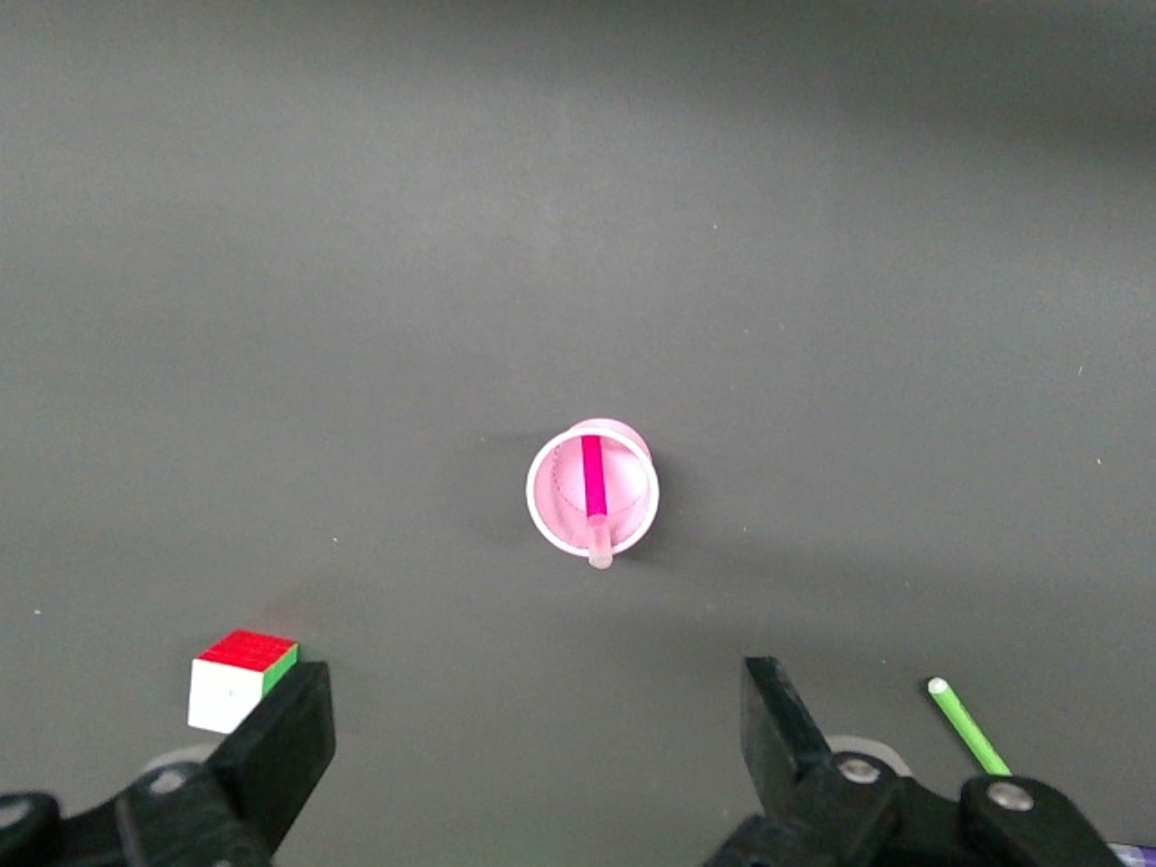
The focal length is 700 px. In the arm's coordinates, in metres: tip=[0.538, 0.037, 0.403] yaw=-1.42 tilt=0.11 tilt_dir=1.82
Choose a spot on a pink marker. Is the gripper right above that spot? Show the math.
Pink marker: at (587, 465)
Going straight down, the gripper lands at: (623, 470)
Gap right in the image: about -0.025 m
Gap up in the image: about 0.010 m
Image right, in the arm's axes = (cos(yaw), sin(yaw)) = (cos(-1.42), sin(-1.42)) = (0.150, -0.989)
Image up, in the arm's axes = (-sin(yaw), cos(yaw)) = (0.989, 0.150)
Move = gap right * image right + gap up * image up = -0.025 * (0.150, -0.989) + 0.010 * (0.989, 0.150) = (0.006, 0.026) m
Goal = tip + move = (0.538, 0.037) + (0.006, 0.026) = (0.544, 0.063) m
Length of the move = sqrt(0.006^2 + 0.026^2) = 0.027 m
Lined up (within 0.02 m)? 0.027 >= 0.02, so no
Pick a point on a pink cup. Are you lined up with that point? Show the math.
Pink cup: at (555, 486)
Going straight down, the gripper lands at: (623, 470)
Gap right in the image: about -0.053 m
Gap up in the image: about -0.011 m
Image right, in the arm's axes = (cos(yaw), sin(yaw)) = (cos(-1.42), sin(-1.42)) = (0.150, -0.989)
Image up, in the arm's axes = (-sin(yaw), cos(yaw)) = (0.989, 0.150)
Move = gap right * image right + gap up * image up = -0.053 * (0.150, -0.989) + (-0.011) * (0.989, 0.150) = (-0.019, 0.051) m
Goal = tip + move = (0.538, 0.037) + (-0.019, 0.051) = (0.519, 0.088) m
Length of the move = sqrt((-0.019)^2 + 0.051^2) = 0.054 m
Lined up (within 0.02 m)? 0.054 >= 0.02, so no
